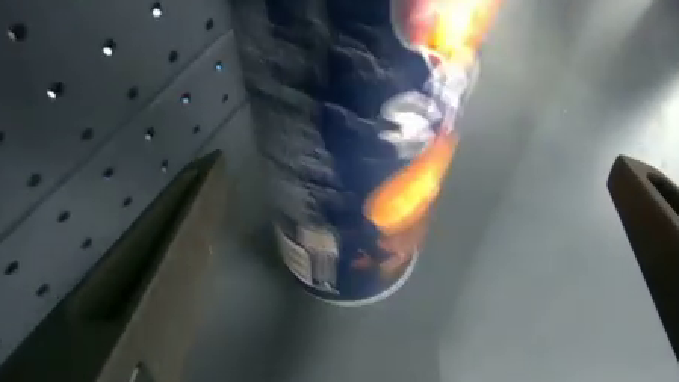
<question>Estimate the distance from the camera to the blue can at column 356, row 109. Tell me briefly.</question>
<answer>Its depth is about 123 millimeters.</answer>
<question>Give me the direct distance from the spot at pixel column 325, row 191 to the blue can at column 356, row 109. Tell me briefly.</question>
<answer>Around 36 millimeters.</answer>
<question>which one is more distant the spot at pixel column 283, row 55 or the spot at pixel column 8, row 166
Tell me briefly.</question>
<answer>the spot at pixel column 8, row 166</answer>
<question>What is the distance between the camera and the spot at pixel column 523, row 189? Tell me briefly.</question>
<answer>It's about 257 millimeters away.</answer>
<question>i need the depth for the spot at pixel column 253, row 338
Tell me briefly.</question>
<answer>It's 219 millimeters away.</answer>
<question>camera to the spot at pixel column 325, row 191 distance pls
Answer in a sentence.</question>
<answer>The spot at pixel column 325, row 191 sits about 153 millimeters away.</answer>
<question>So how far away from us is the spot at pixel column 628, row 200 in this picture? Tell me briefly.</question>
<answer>Close to 110 millimeters.</answer>
